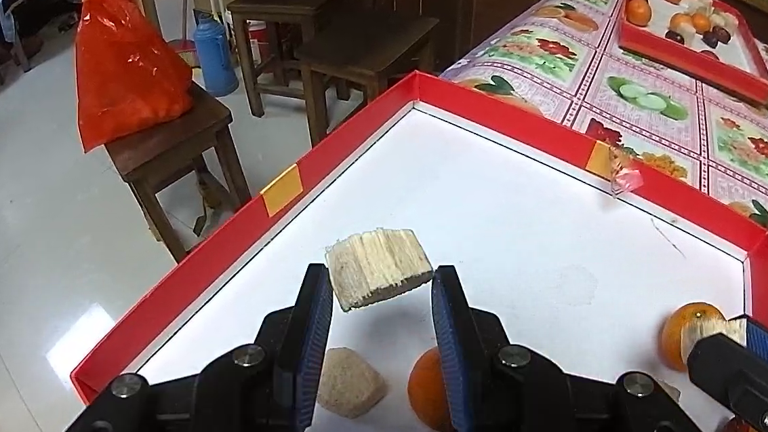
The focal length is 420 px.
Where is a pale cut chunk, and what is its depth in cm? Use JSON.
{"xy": [380, 264], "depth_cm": 10.8}
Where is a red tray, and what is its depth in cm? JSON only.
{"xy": [734, 68], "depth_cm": 31.8}
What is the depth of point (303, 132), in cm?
152.4
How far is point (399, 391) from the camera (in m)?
0.147
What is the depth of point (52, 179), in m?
1.356
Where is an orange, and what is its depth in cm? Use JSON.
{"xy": [426, 390], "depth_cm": 12.3}
